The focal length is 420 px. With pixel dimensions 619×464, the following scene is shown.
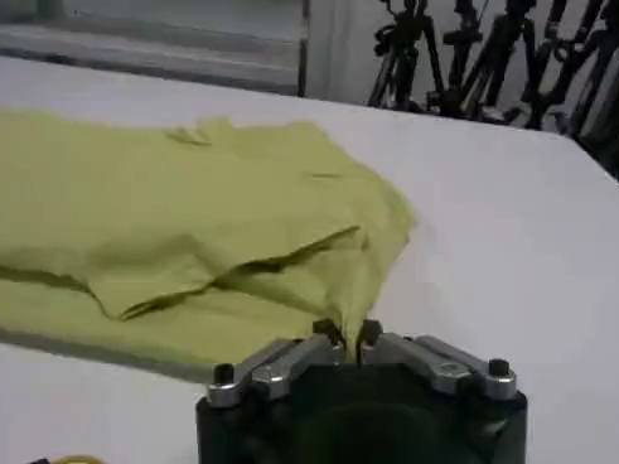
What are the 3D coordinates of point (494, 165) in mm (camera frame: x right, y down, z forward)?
(212, -75, 464)

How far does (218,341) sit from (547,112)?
1.389m

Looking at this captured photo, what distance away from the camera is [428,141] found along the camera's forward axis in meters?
0.513

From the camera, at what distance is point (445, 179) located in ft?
1.388

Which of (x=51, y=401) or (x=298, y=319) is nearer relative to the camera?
(x=51, y=401)

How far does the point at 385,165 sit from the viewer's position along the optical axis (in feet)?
1.442

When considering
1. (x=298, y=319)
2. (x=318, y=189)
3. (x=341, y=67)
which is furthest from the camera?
(x=341, y=67)

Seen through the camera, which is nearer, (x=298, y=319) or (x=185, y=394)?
(x=185, y=394)

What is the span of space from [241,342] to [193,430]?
0.163ft

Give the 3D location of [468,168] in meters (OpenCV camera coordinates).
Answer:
(0.176, -0.070, 0.451)

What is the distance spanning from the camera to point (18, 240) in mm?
268

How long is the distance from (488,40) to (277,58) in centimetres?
56.4

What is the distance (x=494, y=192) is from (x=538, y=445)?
0.275m

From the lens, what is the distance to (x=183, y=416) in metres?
0.185

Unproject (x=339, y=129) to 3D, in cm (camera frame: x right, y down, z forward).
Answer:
(3.9, -12.9, 52.7)

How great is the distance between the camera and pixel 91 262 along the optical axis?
10.13 inches

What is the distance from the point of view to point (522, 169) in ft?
1.521

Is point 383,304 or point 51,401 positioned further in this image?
point 383,304

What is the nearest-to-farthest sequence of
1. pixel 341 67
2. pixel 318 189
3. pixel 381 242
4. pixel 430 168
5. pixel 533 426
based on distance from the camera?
pixel 533 426 < pixel 381 242 < pixel 318 189 < pixel 430 168 < pixel 341 67

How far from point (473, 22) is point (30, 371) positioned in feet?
3.819

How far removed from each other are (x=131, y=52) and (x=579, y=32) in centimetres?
123.8

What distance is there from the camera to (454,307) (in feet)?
0.845

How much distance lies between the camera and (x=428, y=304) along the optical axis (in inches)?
10.18
